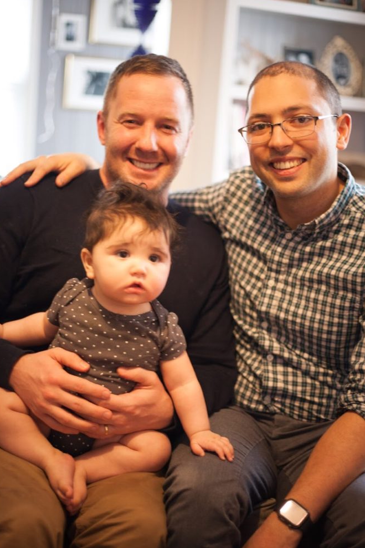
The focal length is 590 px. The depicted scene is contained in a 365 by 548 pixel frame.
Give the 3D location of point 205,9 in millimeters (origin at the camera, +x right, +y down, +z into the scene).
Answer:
(112, -1275, 2856)

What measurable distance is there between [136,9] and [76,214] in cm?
130

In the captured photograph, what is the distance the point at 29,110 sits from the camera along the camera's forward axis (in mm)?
3321

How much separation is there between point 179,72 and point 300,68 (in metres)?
0.40

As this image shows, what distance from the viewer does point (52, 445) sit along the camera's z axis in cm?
154

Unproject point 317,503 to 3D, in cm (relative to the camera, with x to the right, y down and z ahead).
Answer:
(33, 57, 146)

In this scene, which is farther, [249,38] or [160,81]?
[249,38]

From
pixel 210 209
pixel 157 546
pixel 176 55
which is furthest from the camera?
pixel 176 55

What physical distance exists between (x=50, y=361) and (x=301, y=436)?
760mm

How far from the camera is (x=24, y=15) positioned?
10.7ft

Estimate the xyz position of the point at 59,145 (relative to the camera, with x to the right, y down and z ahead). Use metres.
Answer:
(-0.72, -0.75, 3.45)

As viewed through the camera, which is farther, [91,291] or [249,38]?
[249,38]

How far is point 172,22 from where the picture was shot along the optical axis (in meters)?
2.82

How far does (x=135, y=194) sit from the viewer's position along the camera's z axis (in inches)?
59.9

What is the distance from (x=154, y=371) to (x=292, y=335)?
1.51 ft

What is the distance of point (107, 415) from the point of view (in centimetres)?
146

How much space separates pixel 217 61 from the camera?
2824 mm

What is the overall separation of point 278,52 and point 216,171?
0.70 metres

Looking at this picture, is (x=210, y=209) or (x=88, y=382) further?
(x=210, y=209)

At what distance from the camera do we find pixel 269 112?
1.75 meters

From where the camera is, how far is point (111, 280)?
142cm

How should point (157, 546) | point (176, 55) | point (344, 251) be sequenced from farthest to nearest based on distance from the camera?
point (176, 55) → point (344, 251) → point (157, 546)

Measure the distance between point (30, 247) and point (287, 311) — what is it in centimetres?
79
